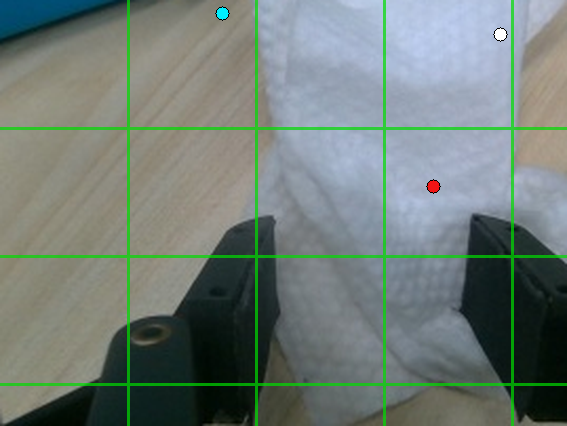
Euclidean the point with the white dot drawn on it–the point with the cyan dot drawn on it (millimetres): 82
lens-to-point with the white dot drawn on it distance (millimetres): 106
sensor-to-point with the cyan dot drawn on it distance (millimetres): 143
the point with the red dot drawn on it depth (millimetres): 99
